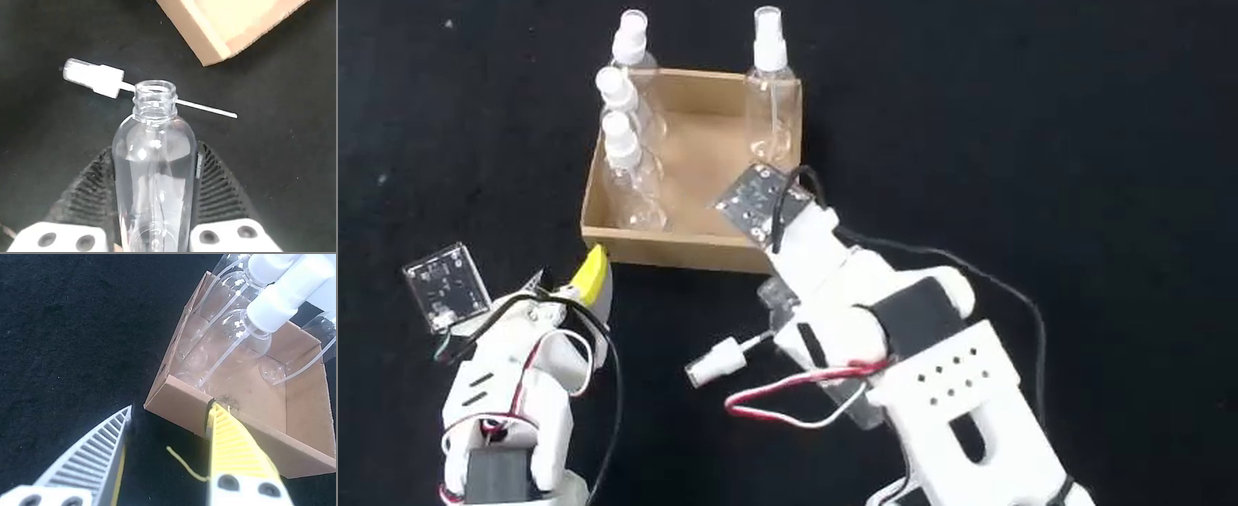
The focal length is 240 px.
I want to know how far the point at (x=255, y=97) is from the camera. -> About 21 cm
I want to know how far the black tabletop @ (x=42, y=120) is from the camera. -> About 20 cm
I want to know how far the point at (x=281, y=207) is from the camera. -> About 22 cm
I want to know how far the point at (x=293, y=192) is from the camera. -> About 22 cm
I want to know how far the point at (x=151, y=142) is from the camera. -> About 12 cm
